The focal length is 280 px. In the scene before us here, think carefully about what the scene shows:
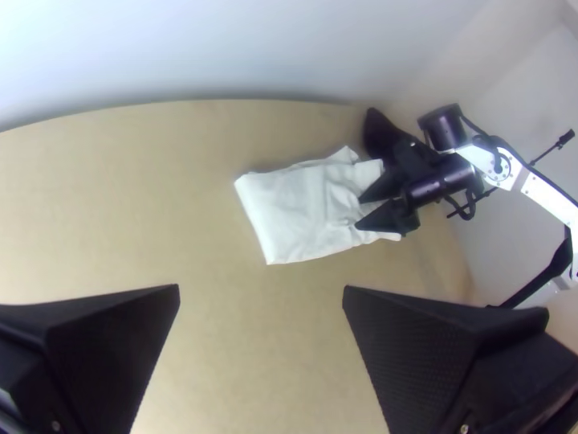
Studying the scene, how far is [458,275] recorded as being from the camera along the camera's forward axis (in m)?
0.66

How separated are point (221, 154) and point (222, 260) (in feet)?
0.60

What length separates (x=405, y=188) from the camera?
0.38 metres

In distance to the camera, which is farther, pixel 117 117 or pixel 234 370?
pixel 117 117

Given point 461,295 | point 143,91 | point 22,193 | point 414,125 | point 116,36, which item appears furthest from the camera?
point 414,125

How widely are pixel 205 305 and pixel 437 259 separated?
572 millimetres

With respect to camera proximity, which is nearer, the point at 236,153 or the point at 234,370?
the point at 234,370

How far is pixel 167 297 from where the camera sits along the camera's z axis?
0.305 ft

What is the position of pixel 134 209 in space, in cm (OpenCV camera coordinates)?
(-20.5, -1.1, 32.9)

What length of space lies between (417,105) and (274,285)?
1244 millimetres

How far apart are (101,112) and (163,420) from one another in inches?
18.48

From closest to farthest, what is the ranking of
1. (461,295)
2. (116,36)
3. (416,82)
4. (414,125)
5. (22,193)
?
(22,193) → (116,36) → (461,295) → (416,82) → (414,125)

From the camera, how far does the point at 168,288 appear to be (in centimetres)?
9.4

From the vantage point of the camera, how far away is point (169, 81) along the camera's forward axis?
0.51 meters

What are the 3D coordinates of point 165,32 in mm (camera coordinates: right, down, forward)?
(-218, -346, 393)

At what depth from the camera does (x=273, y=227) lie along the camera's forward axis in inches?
15.68

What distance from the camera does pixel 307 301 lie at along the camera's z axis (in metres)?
0.40

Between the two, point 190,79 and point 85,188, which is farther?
point 190,79

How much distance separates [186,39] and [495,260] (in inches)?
75.83

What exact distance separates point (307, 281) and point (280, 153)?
24.2 cm

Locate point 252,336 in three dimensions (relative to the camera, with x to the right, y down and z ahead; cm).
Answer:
(-4.5, 15.5, 33.4)

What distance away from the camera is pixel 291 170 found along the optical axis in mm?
455

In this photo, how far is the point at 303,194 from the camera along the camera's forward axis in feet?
1.42
